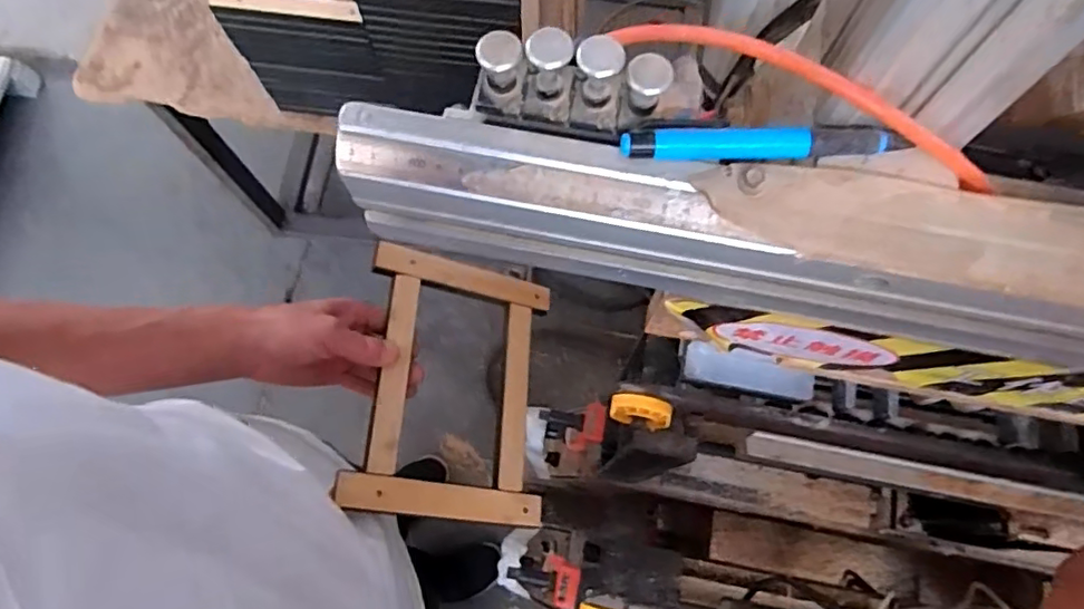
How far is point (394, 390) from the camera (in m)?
0.581
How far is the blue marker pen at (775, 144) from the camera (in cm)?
27.3
